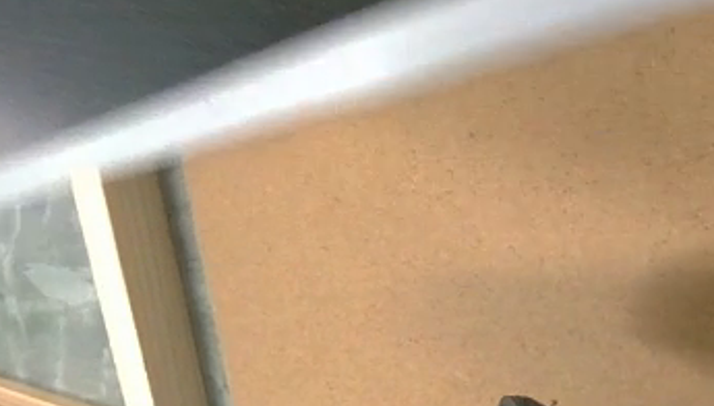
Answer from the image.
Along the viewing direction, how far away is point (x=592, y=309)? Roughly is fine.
About 17 cm
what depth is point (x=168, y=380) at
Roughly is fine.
About 26 cm
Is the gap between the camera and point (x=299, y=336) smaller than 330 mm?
Yes
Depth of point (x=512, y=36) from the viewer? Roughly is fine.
About 17 cm
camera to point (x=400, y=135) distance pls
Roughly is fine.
About 19 cm
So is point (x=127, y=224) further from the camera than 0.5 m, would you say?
No
